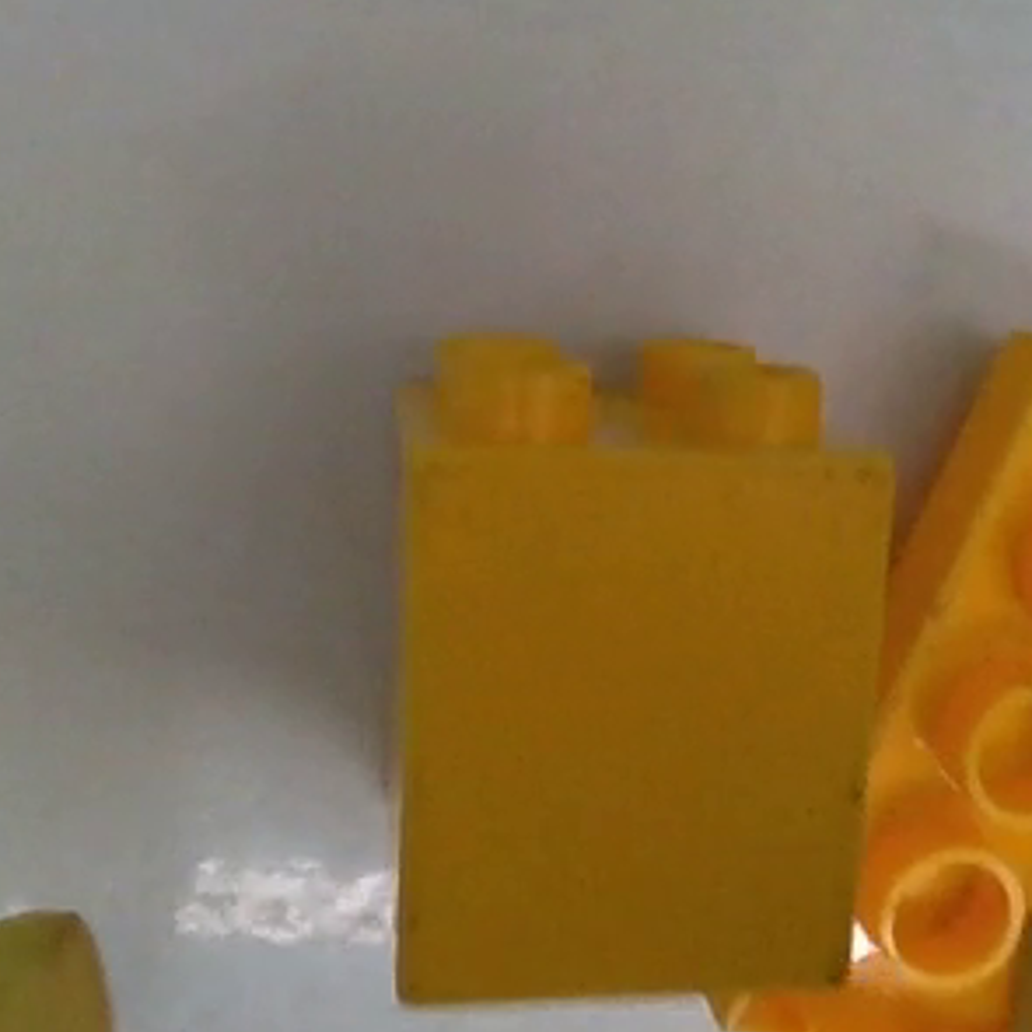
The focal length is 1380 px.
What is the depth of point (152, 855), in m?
0.119
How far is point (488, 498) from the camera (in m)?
0.085
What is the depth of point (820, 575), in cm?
8.8
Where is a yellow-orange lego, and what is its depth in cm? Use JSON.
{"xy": [645, 568], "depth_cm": 8.7}
